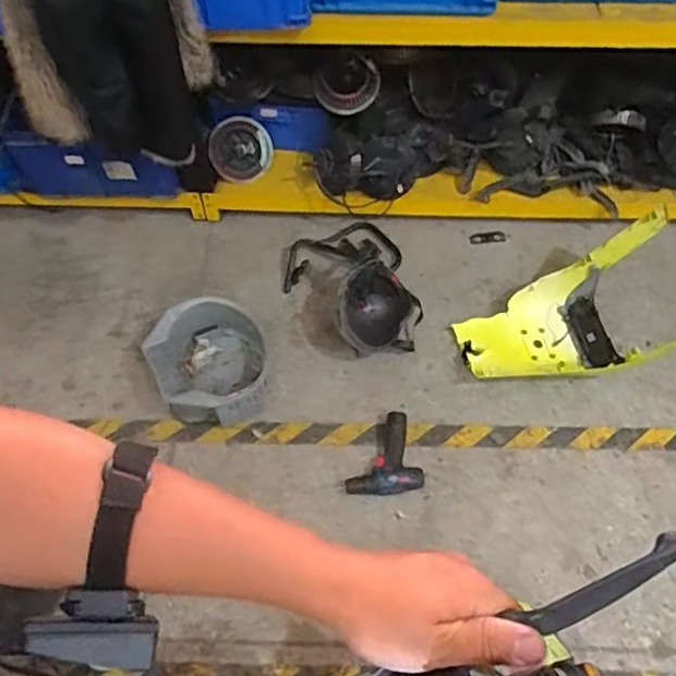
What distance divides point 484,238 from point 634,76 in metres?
0.553

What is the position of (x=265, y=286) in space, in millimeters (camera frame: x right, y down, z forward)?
(-212, -151, 1862)

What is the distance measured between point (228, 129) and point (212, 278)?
0.436 m

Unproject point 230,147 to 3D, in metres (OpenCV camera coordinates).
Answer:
(-0.314, -0.557, 1.875)

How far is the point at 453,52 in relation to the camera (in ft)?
5.111

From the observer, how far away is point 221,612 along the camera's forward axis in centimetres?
136.9

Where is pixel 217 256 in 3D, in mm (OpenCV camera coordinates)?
(-359, -242, 1899)

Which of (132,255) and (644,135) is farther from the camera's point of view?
(132,255)

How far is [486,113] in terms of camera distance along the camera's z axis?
174.6 cm

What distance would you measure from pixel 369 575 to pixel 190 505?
114 mm

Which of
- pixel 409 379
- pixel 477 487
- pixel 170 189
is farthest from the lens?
pixel 170 189

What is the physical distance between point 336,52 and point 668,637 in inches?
61.04

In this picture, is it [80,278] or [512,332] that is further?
[80,278]

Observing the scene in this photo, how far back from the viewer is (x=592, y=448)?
5.050 ft

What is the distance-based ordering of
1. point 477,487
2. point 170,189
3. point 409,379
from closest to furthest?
point 477,487 < point 409,379 < point 170,189

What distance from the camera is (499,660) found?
14.21 inches

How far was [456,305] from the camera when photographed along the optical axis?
1795 millimetres

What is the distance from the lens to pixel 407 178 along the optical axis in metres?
1.789

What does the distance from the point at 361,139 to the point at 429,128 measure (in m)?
0.194

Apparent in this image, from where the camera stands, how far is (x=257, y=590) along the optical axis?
0.370 metres

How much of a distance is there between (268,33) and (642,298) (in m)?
1.221

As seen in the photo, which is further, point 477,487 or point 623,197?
point 623,197

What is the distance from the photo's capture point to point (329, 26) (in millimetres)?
1431
